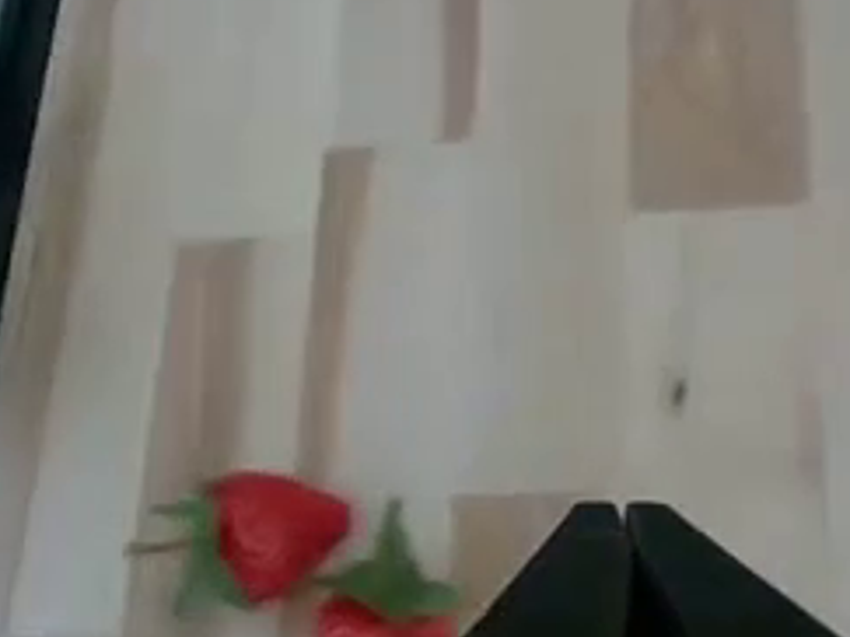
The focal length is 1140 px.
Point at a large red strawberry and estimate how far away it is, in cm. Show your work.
Pixel: (271, 523)
Edge pixels: (189, 551), (349, 514)
Apparent size = sqrt((349 - 189)^2 + (551 - 514)^2) = 164 px
Real size: about 3.9 cm
Depth = focal length * real size / apparent size = 1140 * 3.9 / 164 = 27.1 cm
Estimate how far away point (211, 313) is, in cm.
31.8
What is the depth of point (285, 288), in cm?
31.5
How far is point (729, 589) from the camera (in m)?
0.084
